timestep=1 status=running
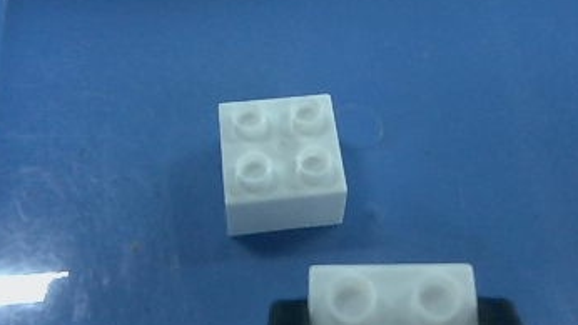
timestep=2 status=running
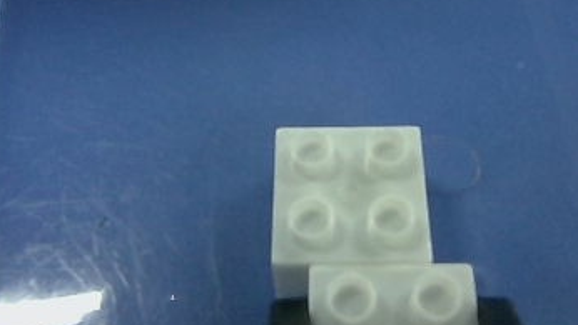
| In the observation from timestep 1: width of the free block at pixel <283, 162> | 3.1 cm |
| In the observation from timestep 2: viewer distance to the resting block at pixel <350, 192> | 16.1 cm |
